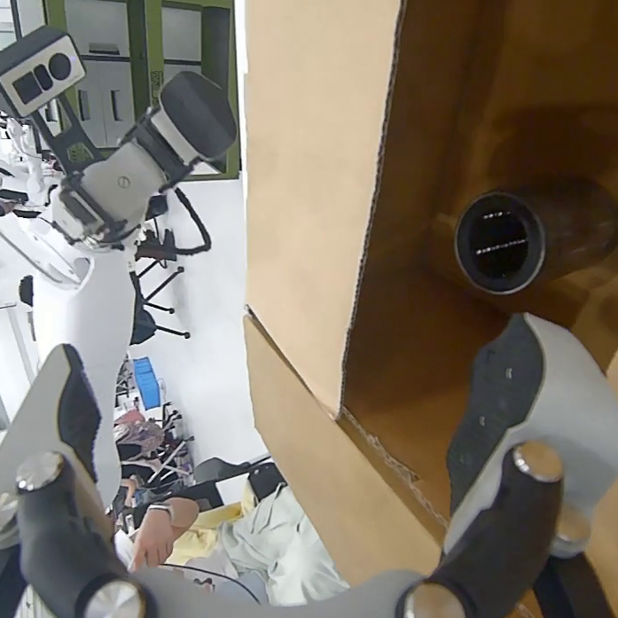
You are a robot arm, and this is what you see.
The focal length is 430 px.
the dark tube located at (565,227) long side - 0.08m
